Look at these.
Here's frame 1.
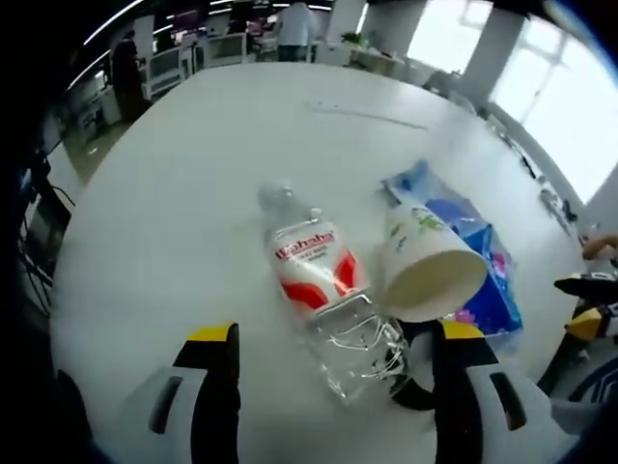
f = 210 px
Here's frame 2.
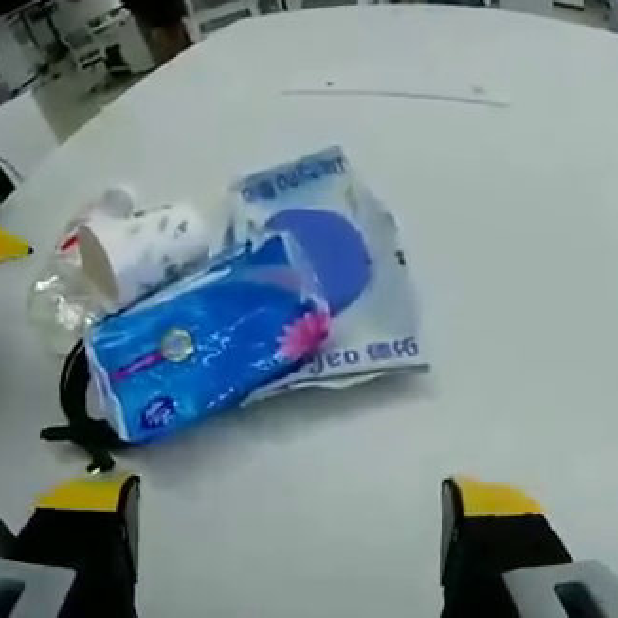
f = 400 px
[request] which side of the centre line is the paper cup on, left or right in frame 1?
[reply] Right
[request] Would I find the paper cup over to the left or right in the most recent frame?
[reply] Left
